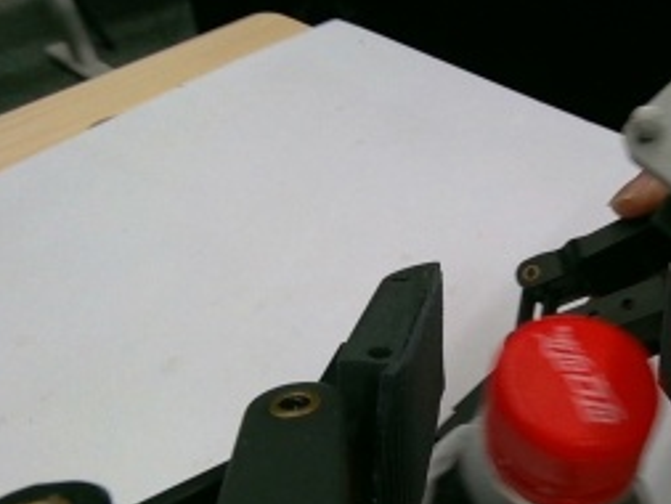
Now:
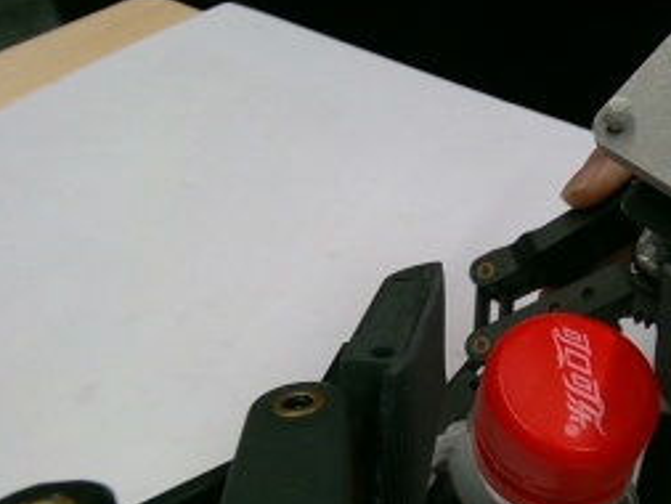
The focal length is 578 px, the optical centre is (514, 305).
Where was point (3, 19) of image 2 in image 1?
[152, 34]
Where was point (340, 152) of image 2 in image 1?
[423, 162]
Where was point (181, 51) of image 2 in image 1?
[290, 62]
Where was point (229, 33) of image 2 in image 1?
[334, 47]
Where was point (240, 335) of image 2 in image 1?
[311, 326]
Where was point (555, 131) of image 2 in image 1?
hidden
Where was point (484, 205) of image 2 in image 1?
[556, 221]
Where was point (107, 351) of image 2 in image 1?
[193, 329]
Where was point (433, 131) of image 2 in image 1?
[514, 146]
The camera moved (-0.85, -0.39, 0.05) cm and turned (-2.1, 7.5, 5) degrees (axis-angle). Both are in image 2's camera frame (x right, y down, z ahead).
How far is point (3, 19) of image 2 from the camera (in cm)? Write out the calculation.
Match in image 1: (152, 34)
Lens distortion: small
Without the rotation = (152, 34) rotated by (2.1, -7.5, -5) degrees = (1, 18)
Parallax in x = 1 - 3 = -2 px, too small to triangulate
Depth ≈ 137.8 cm
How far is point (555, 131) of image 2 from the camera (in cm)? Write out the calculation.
Match in image 1: hidden, so can't triangulate
Depth ≈ 50.4 cm
